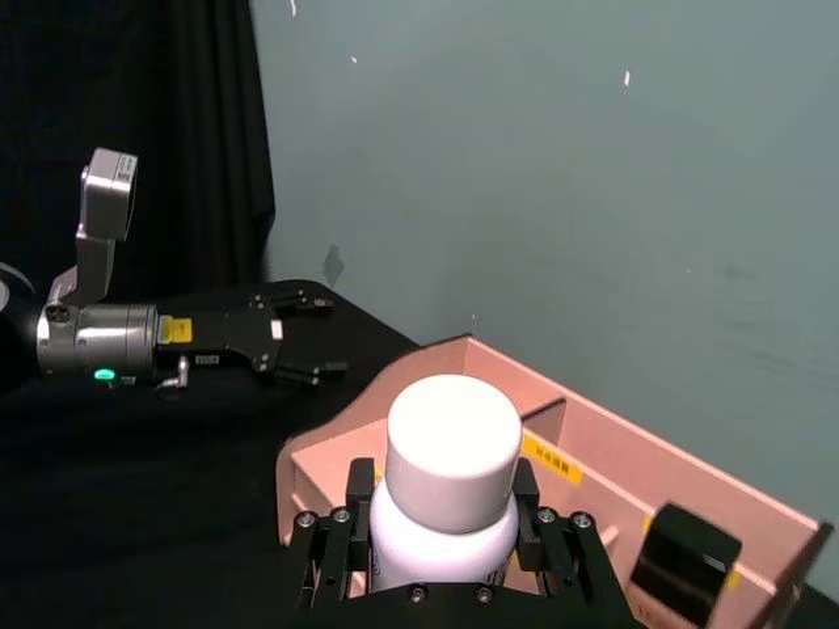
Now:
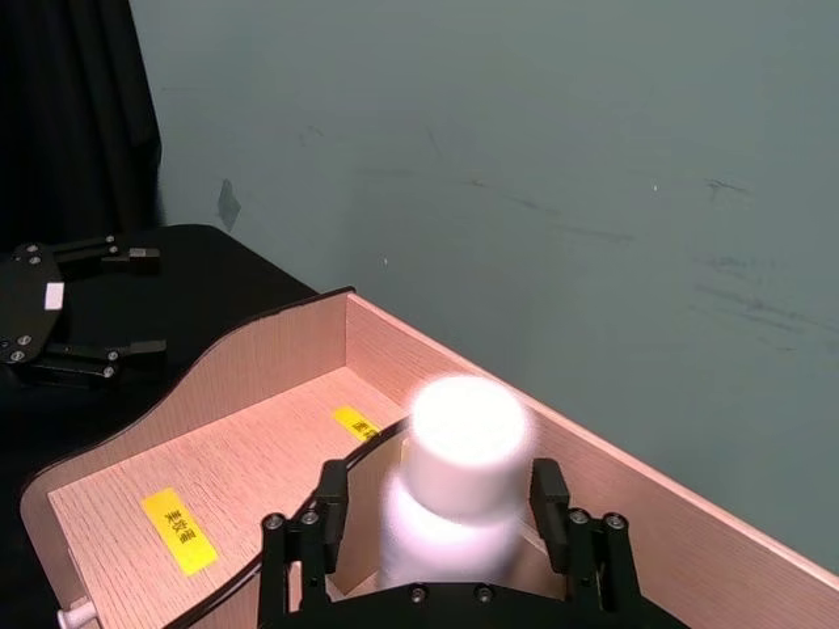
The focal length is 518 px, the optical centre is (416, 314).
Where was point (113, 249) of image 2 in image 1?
[303, 300]
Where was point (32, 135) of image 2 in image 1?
[179, 206]
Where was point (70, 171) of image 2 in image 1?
[203, 233]
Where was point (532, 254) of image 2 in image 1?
[596, 315]
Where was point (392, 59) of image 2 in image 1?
[490, 168]
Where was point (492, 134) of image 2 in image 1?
[567, 226]
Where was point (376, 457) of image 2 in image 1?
hidden
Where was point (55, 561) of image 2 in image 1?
[284, 503]
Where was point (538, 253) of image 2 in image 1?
[600, 314]
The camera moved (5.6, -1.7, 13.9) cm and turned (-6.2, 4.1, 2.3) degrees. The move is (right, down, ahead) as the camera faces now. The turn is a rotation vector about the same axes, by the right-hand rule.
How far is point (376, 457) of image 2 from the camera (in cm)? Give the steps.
Same point in image 1: hidden, so can't triangulate
Estimated depth ≈ 21.5 cm
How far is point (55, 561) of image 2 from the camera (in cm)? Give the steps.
Same point in image 1: (284, 503)
Lens distortion: small
Corrected for the turn = (284, 503) rotated by (6.2, -4.1, -2.3) degrees = (255, 451)
Disparity in x = 255 - 55 = 200 px
Pixels from centre = 255 - 416 = -161 px
Depth = (focal length · move right - pixels from centre · move ahead) / disparity = (518 · 5.6 - (-161) · 13.9) / 200 = (2900.8 - (-2237.9)) / 200 = 5138.7 / 200 = 25.7 cm
